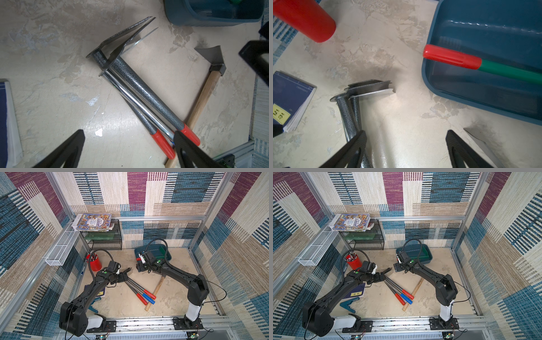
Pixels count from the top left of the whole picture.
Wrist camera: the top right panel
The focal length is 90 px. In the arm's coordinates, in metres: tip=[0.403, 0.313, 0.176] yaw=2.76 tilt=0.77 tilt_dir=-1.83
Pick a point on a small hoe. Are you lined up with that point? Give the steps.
Small hoe: at (477, 64)
Spot straight below the gripper: (413, 122)
Error right in the picture ≈ 0.129 m
Error up in the picture ≈ 0.109 m
Picture right, in the arm's axes = (cos(yaw), sin(yaw)) = (cos(2.76), sin(2.76)) = (-0.928, 0.372)
Picture up, in the arm's axes = (-sin(yaw), cos(yaw)) = (-0.372, -0.928)
Move = error right × picture right + error up × picture up = 0.129 × (-0.928, 0.372) + 0.109 × (-0.372, -0.928) = (-0.160, -0.053) m
New position = tip + move = (0.403, 0.313) + (-0.160, -0.053) = (0.243, 0.260) m
Length of the move = √((-0.160)² + (-0.053)²) = 0.169 m
Lined up (within 0.02 m)? 0.169 ≥ 0.02, so no
